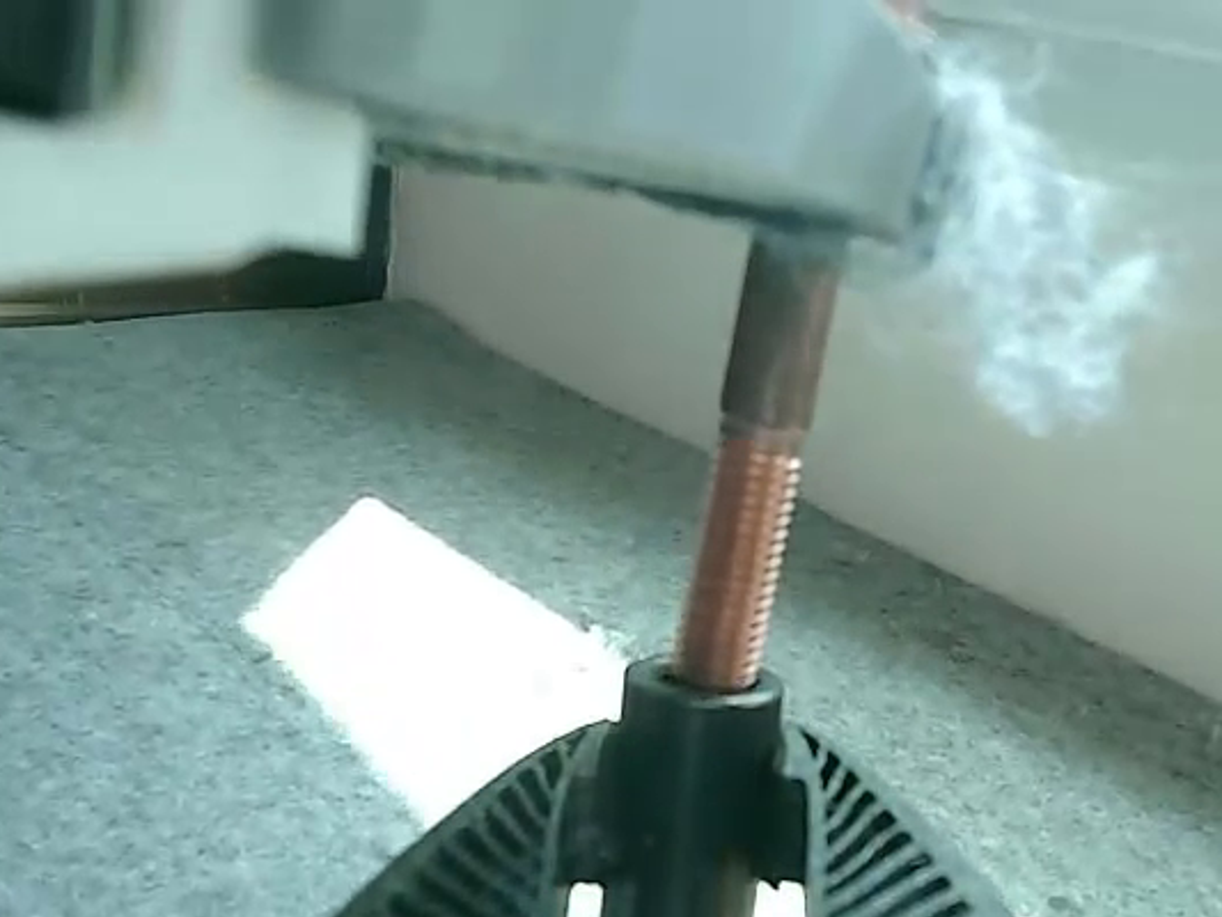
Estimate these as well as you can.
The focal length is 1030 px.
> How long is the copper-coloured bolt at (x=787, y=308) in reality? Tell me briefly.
Approximately 0.045 m.
